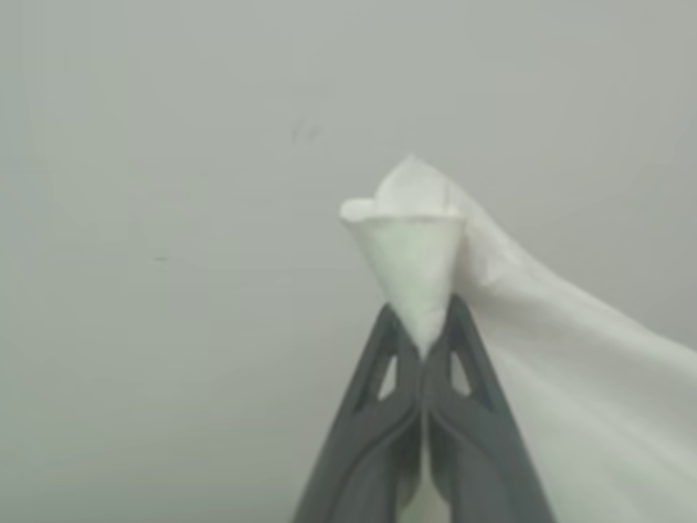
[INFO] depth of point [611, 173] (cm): 46.8
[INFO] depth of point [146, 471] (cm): 57.0
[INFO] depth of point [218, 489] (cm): 57.7
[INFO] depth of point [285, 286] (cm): 50.5
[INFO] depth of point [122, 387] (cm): 54.1
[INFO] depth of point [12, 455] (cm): 56.8
